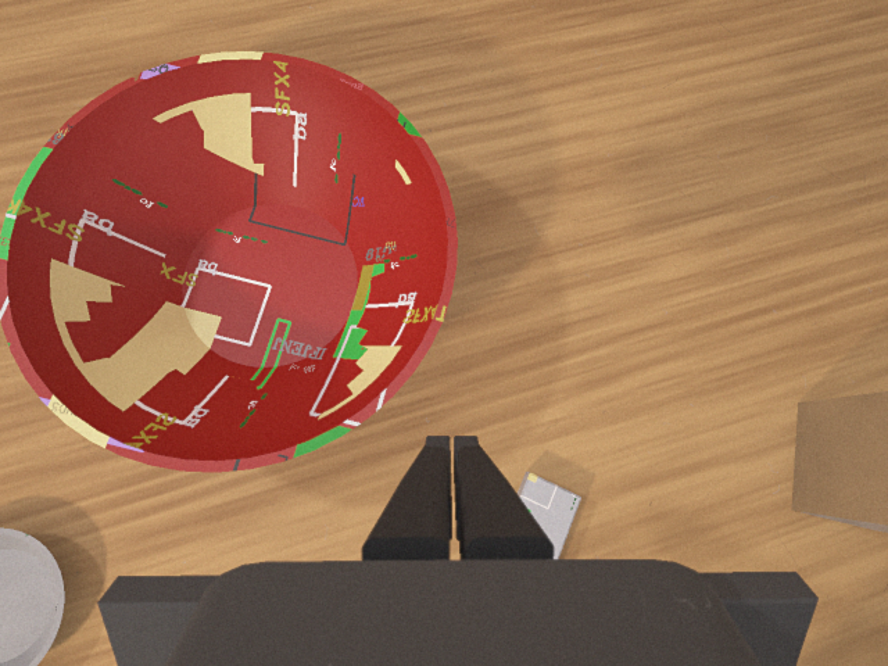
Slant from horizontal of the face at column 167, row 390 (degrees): 49
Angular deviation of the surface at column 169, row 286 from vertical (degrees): 45
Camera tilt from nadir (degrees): 14
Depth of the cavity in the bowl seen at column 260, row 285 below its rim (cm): 4.5
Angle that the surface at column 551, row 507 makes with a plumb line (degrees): 90
